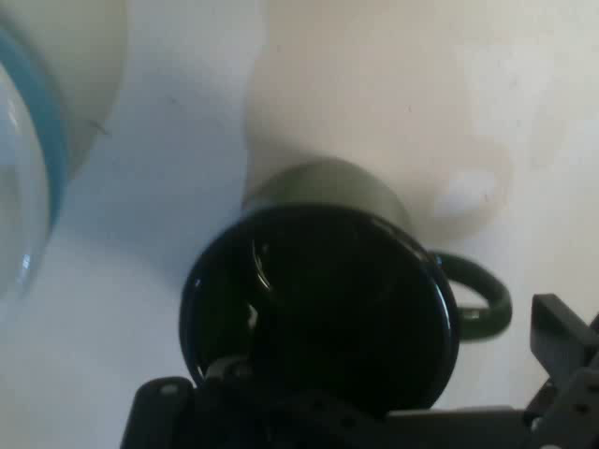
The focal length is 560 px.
[request] Pixel (124, 400) from pixel (263, 98), distance (metres)? Round it.
[reply] That's roughly 0.18 metres.
[request] Pixel (418, 28) from pixel (226, 153), distance (metres)? Round it.
[reply] That's roughly 0.10 metres.
[request] Pixel (544, 112) from pixel (233, 195), distance (metres)? Round it.
[reply] That's roughly 0.14 metres.
[request] pixel (418, 28) vs pixel (124, 400), which is further away
[reply] Pixel (124, 400), it's more distant.
[request] Find the distance between pixel (544, 112) and the camera. [metres] Round it.
[reply] 0.24 metres.
[request] i need the depth for pixel (94, 434)
[metres] Round it.
[reply] Its depth is about 0.31 metres.
[request] Is pixel (226, 153) less than 0.44 metres away from where the picture was taken?
[reply] Yes.
